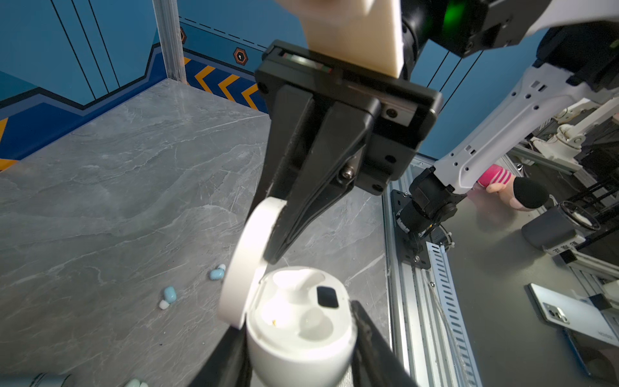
The camera sees the white charging case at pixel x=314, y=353 at a depth of 7 centimeters.
